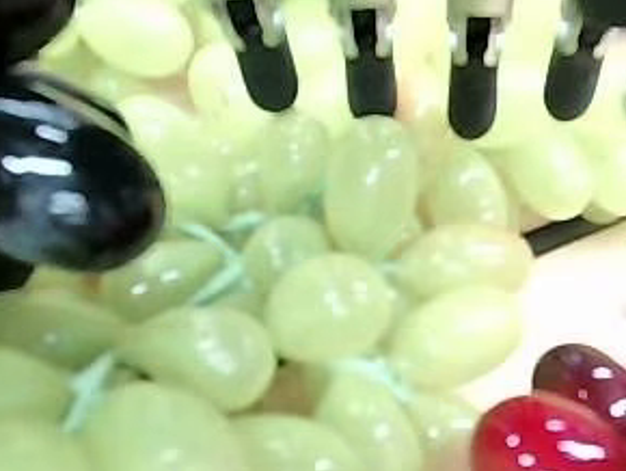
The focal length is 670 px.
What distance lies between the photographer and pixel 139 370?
0.118m

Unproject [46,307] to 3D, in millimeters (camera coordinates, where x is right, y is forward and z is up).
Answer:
(-44, 126, -13)

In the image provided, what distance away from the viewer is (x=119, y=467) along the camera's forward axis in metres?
0.101

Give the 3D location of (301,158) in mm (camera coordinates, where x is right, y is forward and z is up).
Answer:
(-2, 167, 18)

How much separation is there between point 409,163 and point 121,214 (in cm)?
7.2

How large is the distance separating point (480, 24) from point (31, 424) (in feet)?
0.363

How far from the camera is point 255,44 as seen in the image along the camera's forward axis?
0.152 metres

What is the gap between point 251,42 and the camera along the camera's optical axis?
15.2 cm

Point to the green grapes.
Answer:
(245, 402)

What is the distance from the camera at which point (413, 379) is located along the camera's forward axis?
0.462ft

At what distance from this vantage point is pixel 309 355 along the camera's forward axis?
13.5 centimetres

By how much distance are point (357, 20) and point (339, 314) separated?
0.205 ft

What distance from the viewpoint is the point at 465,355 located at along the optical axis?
14.0 cm

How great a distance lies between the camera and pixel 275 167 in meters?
0.168
